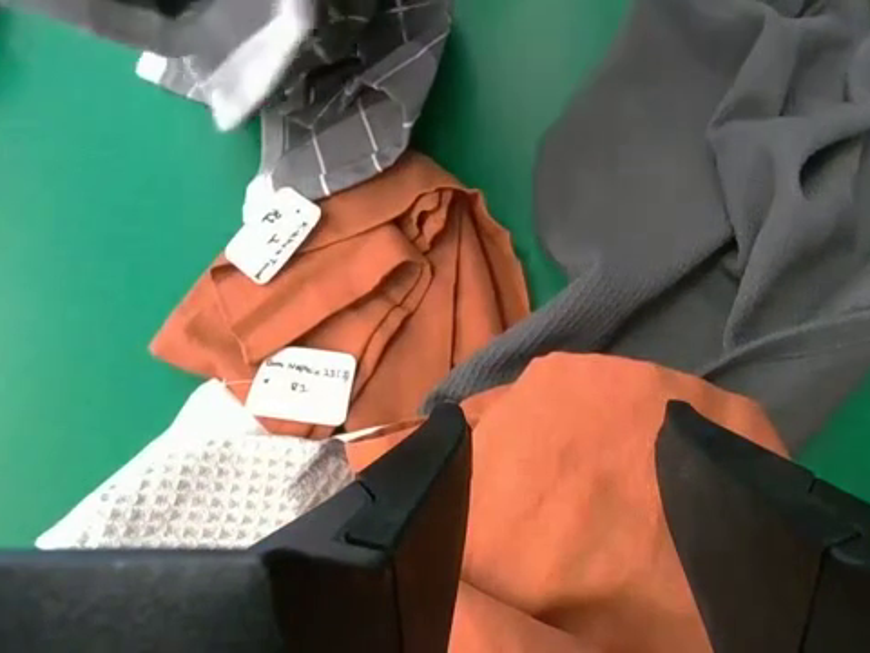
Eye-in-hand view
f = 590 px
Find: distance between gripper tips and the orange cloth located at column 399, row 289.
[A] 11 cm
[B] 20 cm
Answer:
B
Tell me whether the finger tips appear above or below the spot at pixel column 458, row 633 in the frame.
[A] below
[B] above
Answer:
B
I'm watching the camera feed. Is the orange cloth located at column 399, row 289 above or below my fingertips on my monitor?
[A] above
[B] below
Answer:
A
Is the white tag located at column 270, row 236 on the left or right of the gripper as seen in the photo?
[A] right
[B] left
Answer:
B
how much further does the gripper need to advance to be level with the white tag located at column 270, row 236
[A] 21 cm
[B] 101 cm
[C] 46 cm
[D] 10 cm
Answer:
A
